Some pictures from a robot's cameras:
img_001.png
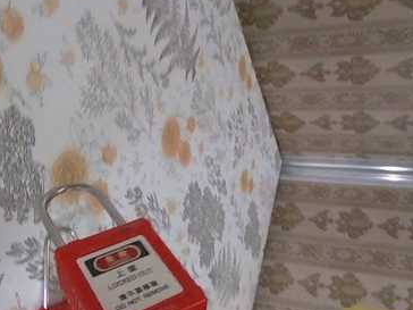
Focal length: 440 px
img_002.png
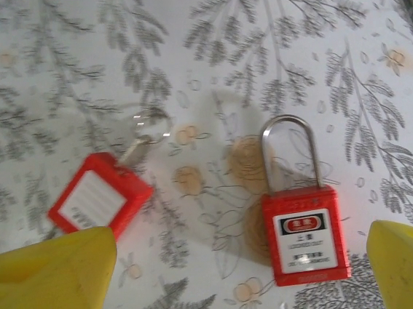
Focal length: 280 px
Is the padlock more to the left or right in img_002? right
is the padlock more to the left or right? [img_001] left
